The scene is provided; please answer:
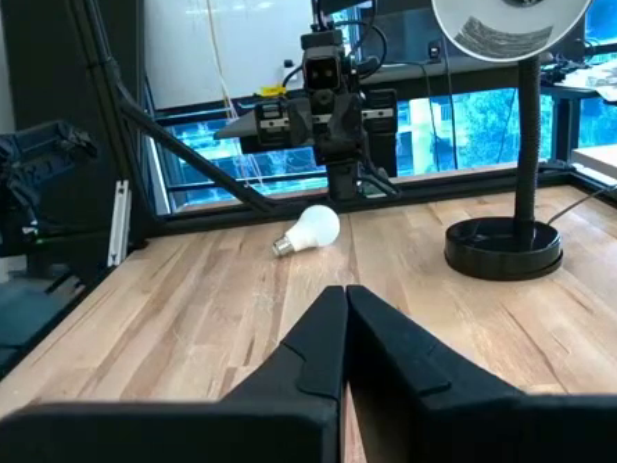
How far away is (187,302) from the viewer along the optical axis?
0.532 metres

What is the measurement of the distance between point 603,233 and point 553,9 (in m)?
0.292

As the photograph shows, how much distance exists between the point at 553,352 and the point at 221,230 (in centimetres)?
54.3

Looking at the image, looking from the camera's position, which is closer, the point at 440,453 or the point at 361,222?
the point at 440,453

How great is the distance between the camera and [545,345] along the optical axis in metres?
0.370

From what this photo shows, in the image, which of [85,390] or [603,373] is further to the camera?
[85,390]

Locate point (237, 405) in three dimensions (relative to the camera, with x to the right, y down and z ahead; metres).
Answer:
(-0.006, 0.014, 0.035)

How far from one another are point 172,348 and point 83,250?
0.443 m

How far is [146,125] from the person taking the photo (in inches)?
28.35

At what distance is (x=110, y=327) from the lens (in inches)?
19.68

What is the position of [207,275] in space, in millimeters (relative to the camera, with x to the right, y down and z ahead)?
(-135, 58, 599)

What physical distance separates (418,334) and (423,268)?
18.35 inches

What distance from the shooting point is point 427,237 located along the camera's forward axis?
61.1cm

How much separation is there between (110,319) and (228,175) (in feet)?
1.033

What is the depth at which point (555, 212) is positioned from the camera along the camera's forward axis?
2.073ft

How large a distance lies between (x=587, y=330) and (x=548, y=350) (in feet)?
0.150

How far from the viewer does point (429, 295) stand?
0.469 meters

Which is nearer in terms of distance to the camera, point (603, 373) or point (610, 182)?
point (603, 373)

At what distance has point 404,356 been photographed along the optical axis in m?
0.069

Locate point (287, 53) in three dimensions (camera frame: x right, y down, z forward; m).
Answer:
(-0.127, -1.083, 2.727)

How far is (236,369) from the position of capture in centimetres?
39.8

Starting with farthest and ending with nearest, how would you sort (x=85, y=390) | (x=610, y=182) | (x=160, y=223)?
(x=160, y=223)
(x=610, y=182)
(x=85, y=390)

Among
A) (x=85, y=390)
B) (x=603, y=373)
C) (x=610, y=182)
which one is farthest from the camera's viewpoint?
(x=610, y=182)
